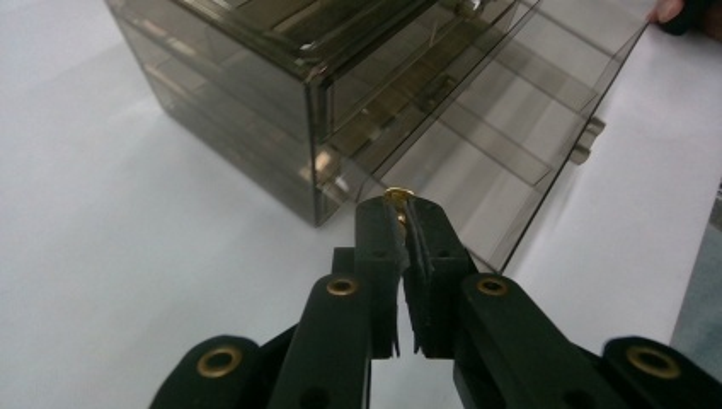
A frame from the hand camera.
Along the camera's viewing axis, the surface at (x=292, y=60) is 120 millimetres out.
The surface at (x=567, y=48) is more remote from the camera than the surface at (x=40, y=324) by 135 millimetres.
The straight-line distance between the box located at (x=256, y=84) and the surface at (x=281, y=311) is 105 millimetres.
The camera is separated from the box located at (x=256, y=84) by 138 millimetres.
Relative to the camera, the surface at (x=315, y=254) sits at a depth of 195 millimetres.
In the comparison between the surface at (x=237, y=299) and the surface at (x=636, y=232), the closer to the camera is the surface at (x=237, y=299).
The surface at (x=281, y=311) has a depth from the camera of 179 millimetres.
